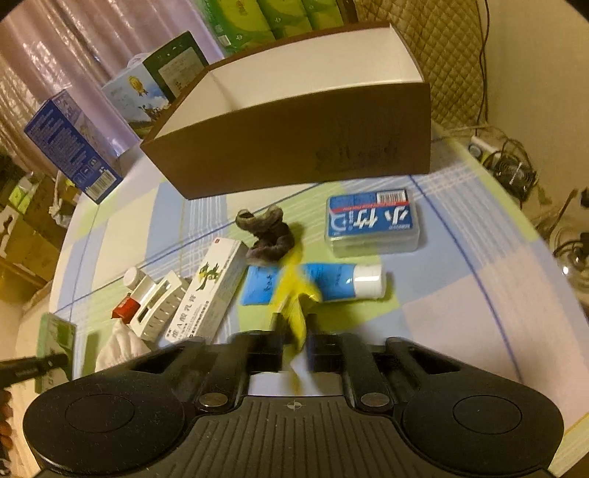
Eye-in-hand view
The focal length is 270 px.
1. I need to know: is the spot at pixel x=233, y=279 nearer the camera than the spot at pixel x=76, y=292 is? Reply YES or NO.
YES.
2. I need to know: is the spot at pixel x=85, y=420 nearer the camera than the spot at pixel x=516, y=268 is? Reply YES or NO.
YES.
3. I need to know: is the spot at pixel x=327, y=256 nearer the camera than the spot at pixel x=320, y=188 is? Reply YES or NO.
YES.
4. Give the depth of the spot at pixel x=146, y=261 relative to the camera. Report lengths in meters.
Approx. 0.388 m.
